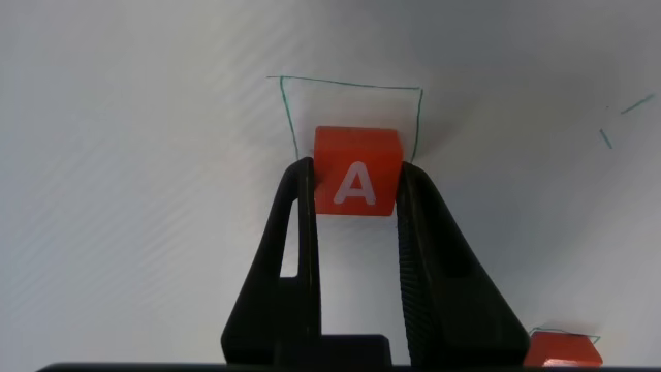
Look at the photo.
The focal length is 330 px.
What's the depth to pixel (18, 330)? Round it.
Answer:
20 cm
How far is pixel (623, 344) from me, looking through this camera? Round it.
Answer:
19 cm
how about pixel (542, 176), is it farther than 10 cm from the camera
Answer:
yes
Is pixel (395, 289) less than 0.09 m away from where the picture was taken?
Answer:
no
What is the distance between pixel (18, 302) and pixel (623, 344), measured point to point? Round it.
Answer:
35 cm
